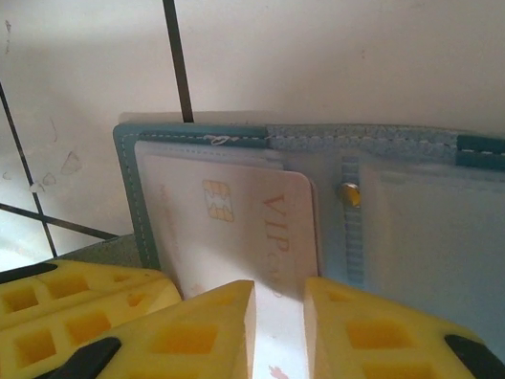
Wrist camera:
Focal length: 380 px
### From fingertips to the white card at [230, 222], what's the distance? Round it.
2 cm

